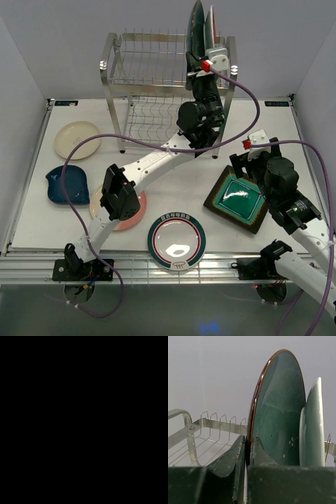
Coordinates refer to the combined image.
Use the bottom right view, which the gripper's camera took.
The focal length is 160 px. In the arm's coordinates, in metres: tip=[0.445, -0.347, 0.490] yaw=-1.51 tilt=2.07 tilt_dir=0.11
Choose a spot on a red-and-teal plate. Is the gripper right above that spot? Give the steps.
Red-and-teal plate: pixel (278, 403)
Where the gripper would land: (250, 440)
Gap right in the image ≈ 0.029 m
Gap up in the image ≈ 0.054 m
Image right, in the arm's axes = (cos(yaw), sin(yaw)) = (cos(-1.51), sin(-1.51)) = (0.061, -0.998)
Image up, in the arm's axes = (-sin(yaw), cos(yaw)) = (0.998, 0.061)
Move = gap right × image right + gap up × image up = 0.029 × (0.061, -0.998) + 0.054 × (0.998, 0.061) = (0.056, -0.026) m
New position = tip + move = (0.445, -0.347) + (0.056, -0.026) = (0.501, -0.373) m
Length of the move = √(0.056² + (-0.026)²) = 0.062 m
Lined up (within 0.02 m)? 0.062 ≥ 0.02, so no
